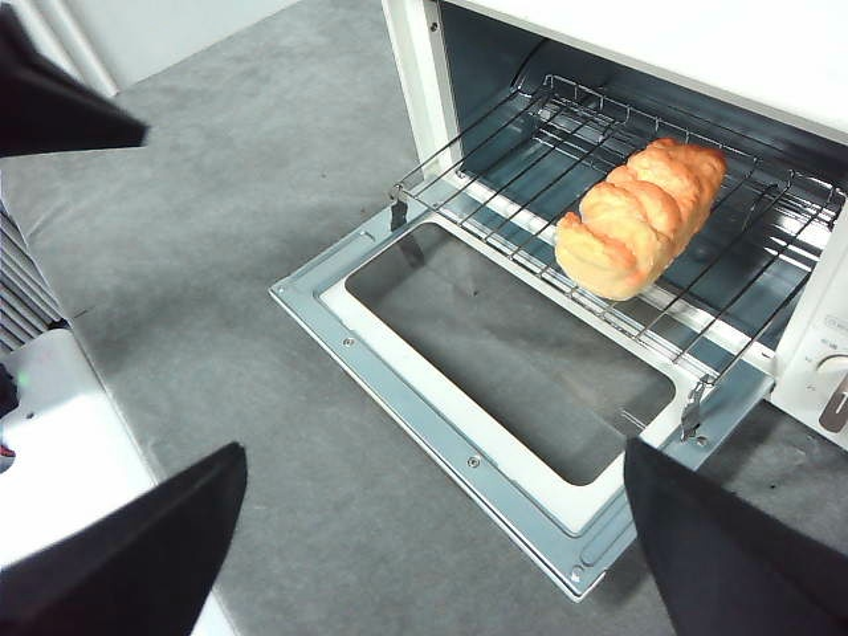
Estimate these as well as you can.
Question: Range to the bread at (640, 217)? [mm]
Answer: about 317 millimeters

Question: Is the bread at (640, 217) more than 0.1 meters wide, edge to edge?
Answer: no

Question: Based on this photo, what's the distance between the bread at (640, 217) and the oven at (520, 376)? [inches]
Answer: about 5 inches

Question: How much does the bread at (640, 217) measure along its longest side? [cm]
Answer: about 10 centimeters

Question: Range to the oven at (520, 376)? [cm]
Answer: about 41 centimeters

